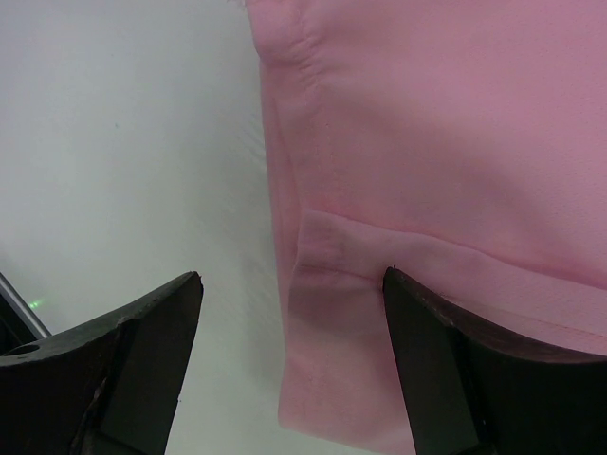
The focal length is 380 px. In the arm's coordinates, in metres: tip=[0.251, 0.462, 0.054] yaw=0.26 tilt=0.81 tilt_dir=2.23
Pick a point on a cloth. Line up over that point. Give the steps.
Cloth: pixel (437, 132)
Spot straight below the gripper: (301, 273)
Offset right in the picture ≈ 0.052 m
Offset up in the picture ≈ 0.055 m
Picture right, in the arm's axes = (cos(yaw), sin(yaw)) = (cos(0.26), sin(0.26)) = (0.966, 0.257)
Picture up, in the arm's axes = (-sin(yaw), cos(yaw)) = (-0.257, 0.966)
Move = offset right × picture right + offset up × picture up = 0.052 × (0.966, 0.257) + 0.055 × (-0.257, 0.966) = (0.036, 0.066) m
Target = tip + move = (0.251, 0.462) + (0.036, 0.066) = (0.287, 0.528) m
Distance to move = √(0.036² + 0.066²) = 0.075 m
Already lined up (within 0.02 m)? 0.075 ≥ 0.02, so no
